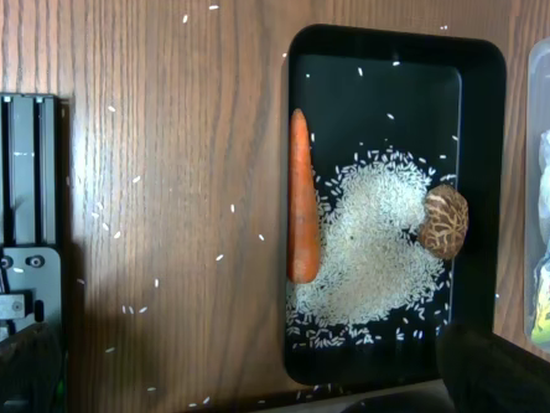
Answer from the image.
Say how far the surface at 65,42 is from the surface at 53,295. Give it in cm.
Approximately 18 cm.
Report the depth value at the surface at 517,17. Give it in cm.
Approximately 38 cm.
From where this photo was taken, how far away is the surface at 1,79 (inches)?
11 in or so.
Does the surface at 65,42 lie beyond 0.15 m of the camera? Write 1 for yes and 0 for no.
1
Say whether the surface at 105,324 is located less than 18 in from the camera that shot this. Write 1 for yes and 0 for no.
1
